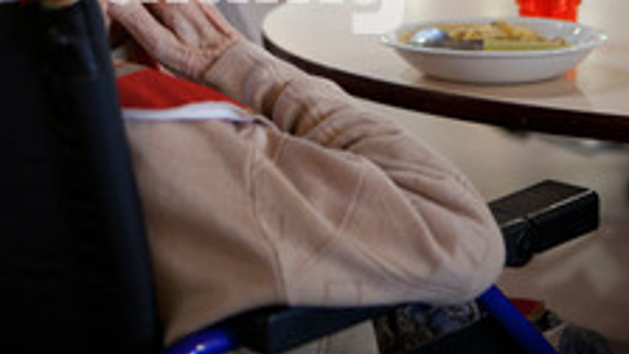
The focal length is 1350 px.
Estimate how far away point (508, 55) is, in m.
1.461
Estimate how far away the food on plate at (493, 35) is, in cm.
156.9
